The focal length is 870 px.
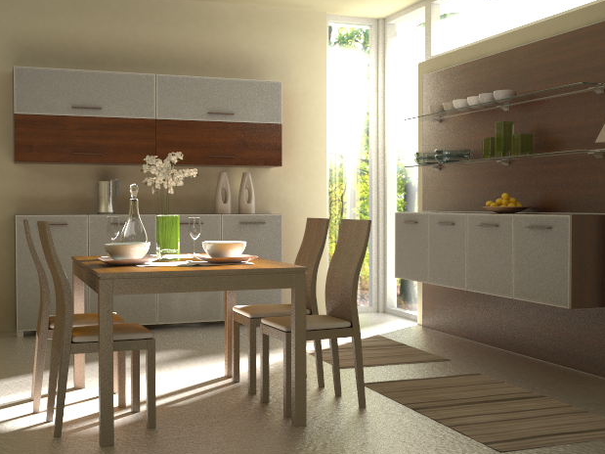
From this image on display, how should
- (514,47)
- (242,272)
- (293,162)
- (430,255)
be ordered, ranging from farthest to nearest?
(293,162) > (430,255) > (514,47) > (242,272)

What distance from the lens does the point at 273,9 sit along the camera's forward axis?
8.36 metres

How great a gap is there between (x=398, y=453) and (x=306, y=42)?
215 inches

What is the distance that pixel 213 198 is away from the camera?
820cm

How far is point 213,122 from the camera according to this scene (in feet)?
25.7

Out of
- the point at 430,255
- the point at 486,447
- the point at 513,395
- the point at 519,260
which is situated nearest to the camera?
the point at 486,447

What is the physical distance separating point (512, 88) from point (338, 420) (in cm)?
311

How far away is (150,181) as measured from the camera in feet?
16.2

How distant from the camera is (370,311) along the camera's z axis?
29.1 feet

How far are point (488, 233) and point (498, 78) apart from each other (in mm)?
1278

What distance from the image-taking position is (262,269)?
4214 mm

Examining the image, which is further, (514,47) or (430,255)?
(430,255)

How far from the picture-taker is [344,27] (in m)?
8.73

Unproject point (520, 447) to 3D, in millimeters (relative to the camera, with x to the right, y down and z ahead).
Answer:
(982, 994, 3857)

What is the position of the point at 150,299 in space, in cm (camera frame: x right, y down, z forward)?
(-133, 64, 769)

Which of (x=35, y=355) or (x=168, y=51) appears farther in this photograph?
(x=168, y=51)

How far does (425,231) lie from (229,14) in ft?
9.61

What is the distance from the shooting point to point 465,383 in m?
5.29

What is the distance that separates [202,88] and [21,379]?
3.25 m

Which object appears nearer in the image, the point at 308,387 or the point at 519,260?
the point at 308,387

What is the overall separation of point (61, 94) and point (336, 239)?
2.99m

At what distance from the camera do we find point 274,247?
26.4 feet

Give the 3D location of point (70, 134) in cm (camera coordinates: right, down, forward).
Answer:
(-195, -78, 744)
